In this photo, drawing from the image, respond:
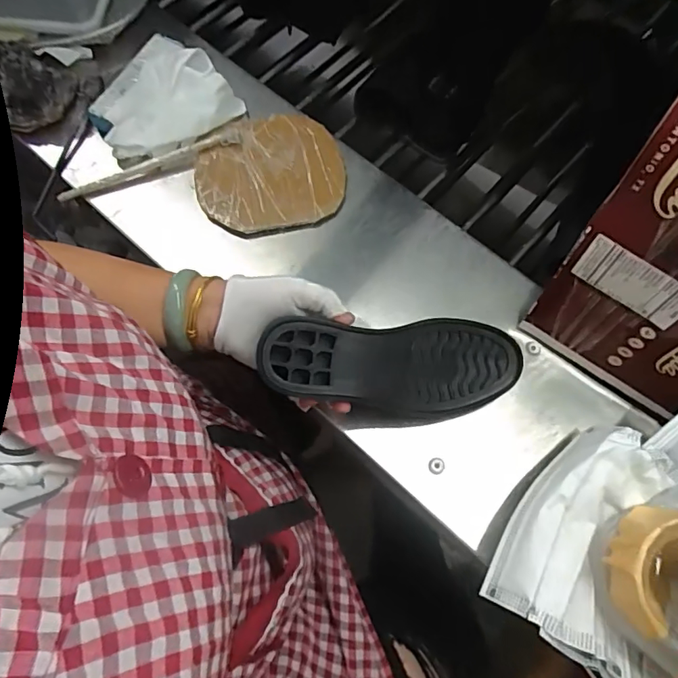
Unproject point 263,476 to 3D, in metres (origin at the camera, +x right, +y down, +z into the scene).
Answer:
(-0.072, 0.131, 0.493)

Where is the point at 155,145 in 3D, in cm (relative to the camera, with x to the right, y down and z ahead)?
(-19.5, -20.5, 55.0)

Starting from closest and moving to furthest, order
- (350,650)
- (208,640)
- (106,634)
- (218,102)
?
(106,634) < (208,640) < (350,650) < (218,102)

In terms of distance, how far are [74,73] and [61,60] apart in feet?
0.070

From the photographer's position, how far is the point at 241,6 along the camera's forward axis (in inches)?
28.98

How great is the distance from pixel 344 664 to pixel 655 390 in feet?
1.278

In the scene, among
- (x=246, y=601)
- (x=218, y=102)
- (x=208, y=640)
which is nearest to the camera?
(x=208, y=640)

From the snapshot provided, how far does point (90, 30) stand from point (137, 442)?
21.14 inches

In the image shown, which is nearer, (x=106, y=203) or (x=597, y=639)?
(x=597, y=639)

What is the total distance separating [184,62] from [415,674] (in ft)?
2.310

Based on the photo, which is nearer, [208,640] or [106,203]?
[208,640]

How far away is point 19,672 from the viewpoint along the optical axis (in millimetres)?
198

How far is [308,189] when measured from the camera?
54.2 cm

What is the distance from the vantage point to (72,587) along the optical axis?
0.233 meters

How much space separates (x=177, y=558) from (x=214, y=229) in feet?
1.148

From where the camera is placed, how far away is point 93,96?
1.854ft

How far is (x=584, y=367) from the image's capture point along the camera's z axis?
1.559 ft

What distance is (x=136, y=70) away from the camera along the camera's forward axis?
0.573m

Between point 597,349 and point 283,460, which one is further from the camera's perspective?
point 283,460

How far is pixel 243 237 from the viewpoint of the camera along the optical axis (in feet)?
1.743

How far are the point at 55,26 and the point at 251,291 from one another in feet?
1.452

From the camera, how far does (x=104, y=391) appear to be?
291 mm

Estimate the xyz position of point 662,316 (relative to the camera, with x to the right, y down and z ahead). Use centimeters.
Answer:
(24.0, -1.7, 38.4)
